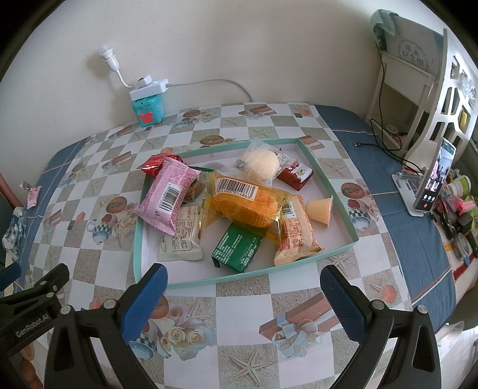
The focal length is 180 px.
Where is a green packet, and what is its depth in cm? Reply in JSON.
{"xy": [238, 245], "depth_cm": 21.2}
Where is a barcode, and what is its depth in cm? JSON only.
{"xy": [224, 185], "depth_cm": 20.2}
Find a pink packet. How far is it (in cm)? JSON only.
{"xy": [158, 209], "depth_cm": 21.1}
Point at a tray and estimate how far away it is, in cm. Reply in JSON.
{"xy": [337, 238], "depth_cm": 23.5}
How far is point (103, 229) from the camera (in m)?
0.256
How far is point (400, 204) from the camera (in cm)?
27.3
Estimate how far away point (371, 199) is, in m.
0.280
